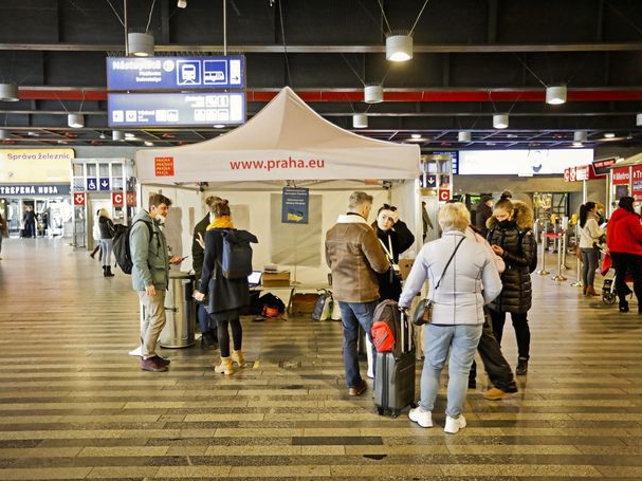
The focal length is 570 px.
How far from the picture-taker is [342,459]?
12.1 ft

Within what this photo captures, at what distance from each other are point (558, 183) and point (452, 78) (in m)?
19.7

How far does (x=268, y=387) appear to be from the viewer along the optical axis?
16.8ft

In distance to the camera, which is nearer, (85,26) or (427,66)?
(85,26)

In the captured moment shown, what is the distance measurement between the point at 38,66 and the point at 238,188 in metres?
6.03

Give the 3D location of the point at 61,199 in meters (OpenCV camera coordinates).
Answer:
(-14.57, -2.32, 31.81)

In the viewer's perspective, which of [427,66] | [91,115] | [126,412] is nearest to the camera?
[126,412]

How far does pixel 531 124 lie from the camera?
20134mm

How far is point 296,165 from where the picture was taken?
216 inches

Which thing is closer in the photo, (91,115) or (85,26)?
(85,26)

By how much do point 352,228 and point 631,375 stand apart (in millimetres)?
3165

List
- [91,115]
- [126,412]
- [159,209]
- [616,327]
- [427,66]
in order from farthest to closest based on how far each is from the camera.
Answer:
1. [91,115]
2. [427,66]
3. [616,327]
4. [159,209]
5. [126,412]

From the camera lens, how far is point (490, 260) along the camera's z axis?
3870 millimetres

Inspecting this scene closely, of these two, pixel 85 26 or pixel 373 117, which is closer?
pixel 85 26

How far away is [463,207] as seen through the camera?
13.1 feet

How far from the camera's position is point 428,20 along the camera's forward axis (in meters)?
9.12

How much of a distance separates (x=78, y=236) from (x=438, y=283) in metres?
22.8

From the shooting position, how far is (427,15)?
9094 millimetres

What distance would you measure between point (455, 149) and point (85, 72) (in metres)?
21.8

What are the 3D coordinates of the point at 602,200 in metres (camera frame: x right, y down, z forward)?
(14.29, -2.04, 29.24)

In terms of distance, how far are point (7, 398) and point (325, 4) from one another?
7.20 metres

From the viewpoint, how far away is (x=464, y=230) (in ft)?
13.2

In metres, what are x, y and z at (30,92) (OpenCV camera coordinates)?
(-7.48, -3.81, 14.54)
